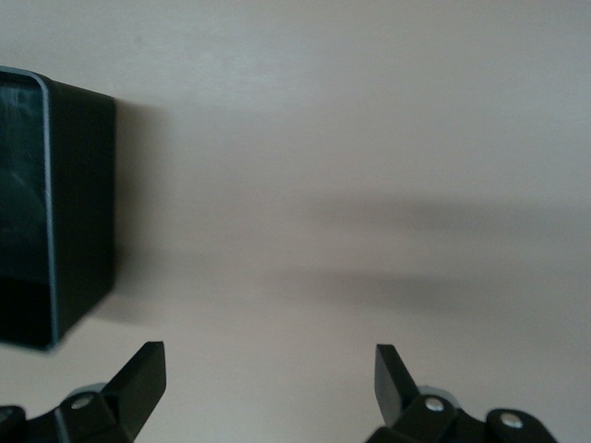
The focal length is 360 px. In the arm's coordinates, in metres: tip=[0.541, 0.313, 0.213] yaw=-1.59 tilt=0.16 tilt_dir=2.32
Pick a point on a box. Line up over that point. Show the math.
Box: at (55, 202)
Going straight down, the gripper lands at: (308, 234)
Error right in the picture: about -0.196 m
Error up in the picture: about 0.049 m
Picture right, in the arm's axes = (cos(yaw), sin(yaw)) = (cos(-1.59), sin(-1.59)) = (-0.019, -1.000)
Picture up, in the arm's axes = (-sin(yaw), cos(yaw)) = (1.000, -0.019)
Move = error right * picture right + error up * picture up = -0.196 * (-0.019, -1.000) + 0.049 * (1.000, -0.019) = (0.053, 0.195) m
New position = tip + move = (0.541, 0.313) + (0.053, 0.195) = (0.594, 0.508) m
Distance to move = sqrt(0.053^2 + 0.195^2) = 0.202 m
Already lined up (within 0.02 m)? 0.202 >= 0.02, so no
